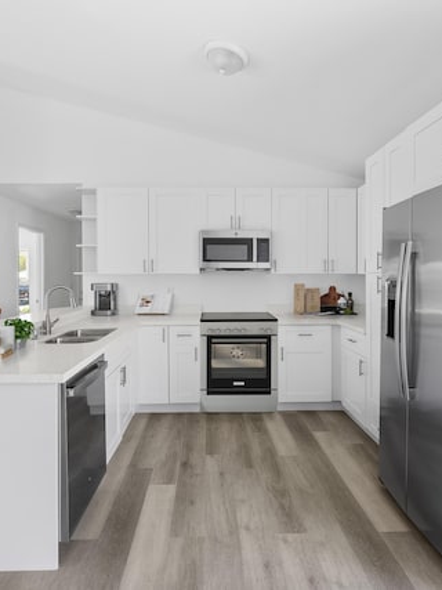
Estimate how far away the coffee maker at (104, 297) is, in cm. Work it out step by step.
Edges: (104, 282), (104, 316)
Actual span ≈ 34.7 cm
Span in the image = 316 − 282 = 34 px
Focal length ≈ 430 px
Distance from the camera = focal length × actual span ÷ span in the image = 430 × 34.7 ÷ 34 = 438.9 cm
